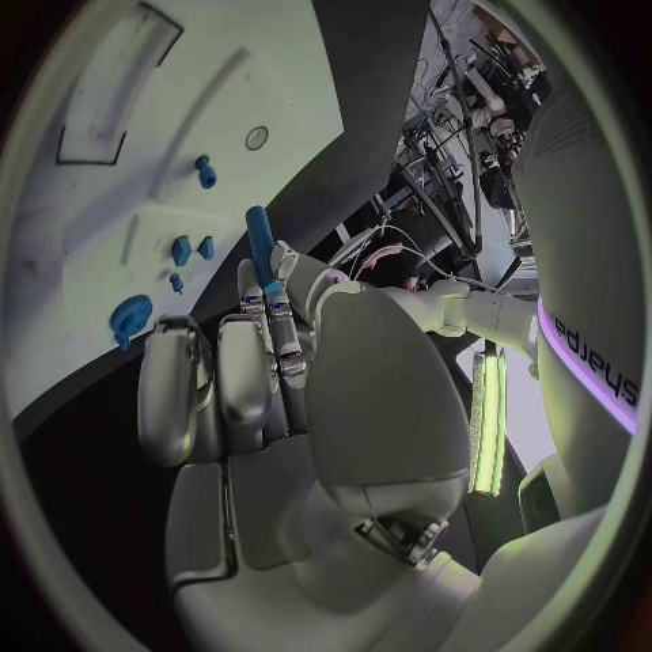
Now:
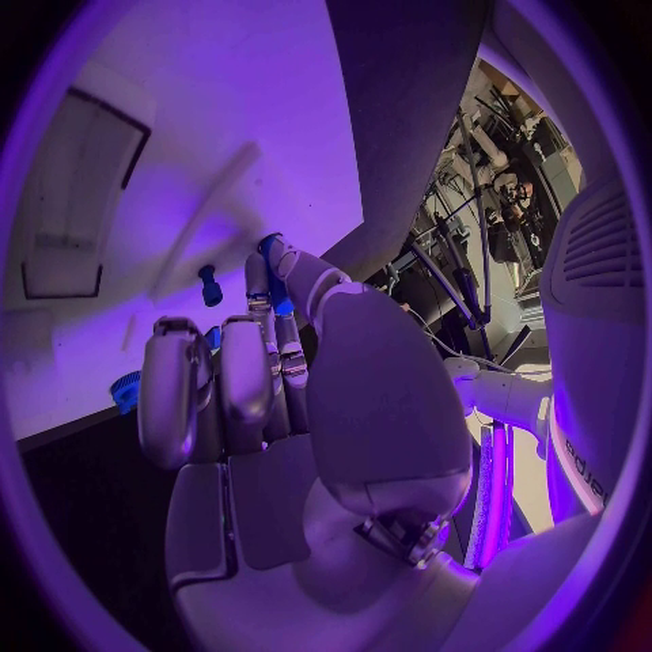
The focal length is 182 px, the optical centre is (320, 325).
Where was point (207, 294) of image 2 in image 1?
[203, 175]
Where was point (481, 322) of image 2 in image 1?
[472, 253]
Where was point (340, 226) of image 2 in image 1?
[322, 132]
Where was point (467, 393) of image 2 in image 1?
[458, 311]
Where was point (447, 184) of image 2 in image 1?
[441, 125]
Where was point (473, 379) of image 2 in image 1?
[463, 299]
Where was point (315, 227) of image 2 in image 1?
[299, 129]
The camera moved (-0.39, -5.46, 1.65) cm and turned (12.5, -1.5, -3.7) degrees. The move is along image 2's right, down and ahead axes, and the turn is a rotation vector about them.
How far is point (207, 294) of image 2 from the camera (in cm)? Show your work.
In image 1: (203, 175)
Lens distortion: too large to triangulate
Estimated depth: about 10.5 cm
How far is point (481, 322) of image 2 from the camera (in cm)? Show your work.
In image 1: (472, 253)
Lens distortion: too large to triangulate
Estimated depth: about 51.4 cm
